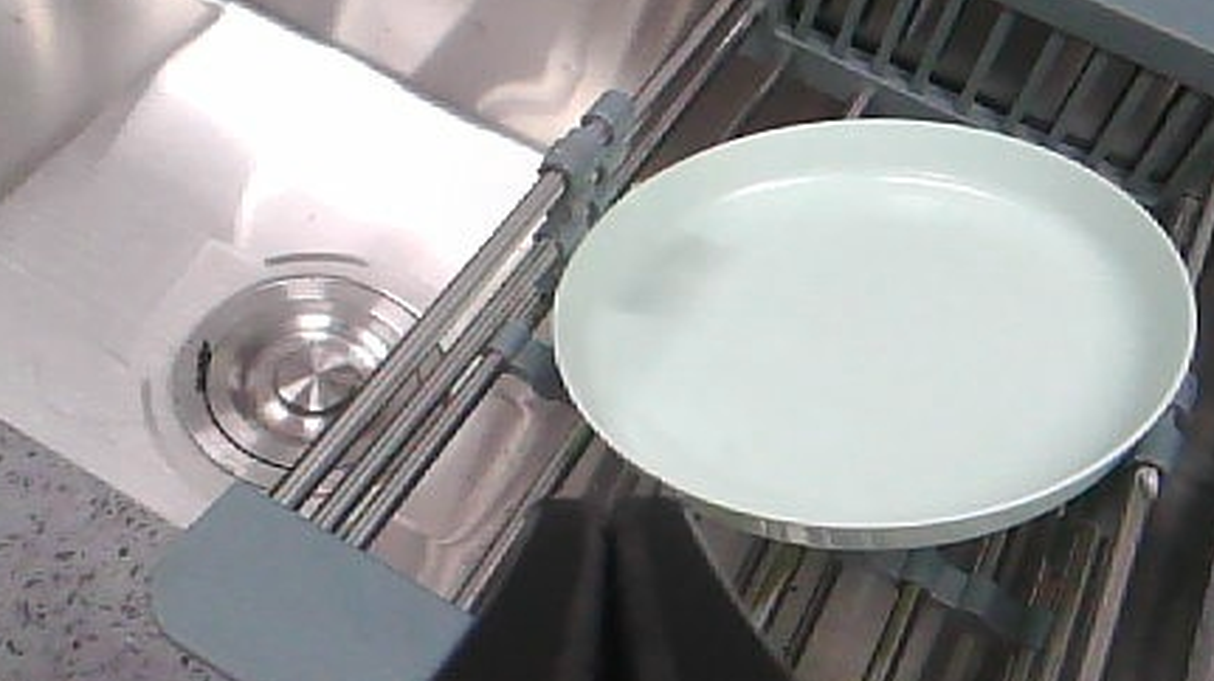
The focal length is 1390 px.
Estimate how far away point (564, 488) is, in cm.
41.2
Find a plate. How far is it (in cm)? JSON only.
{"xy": [871, 336], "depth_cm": 42.0}
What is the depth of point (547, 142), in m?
0.655
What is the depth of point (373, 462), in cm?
34.7
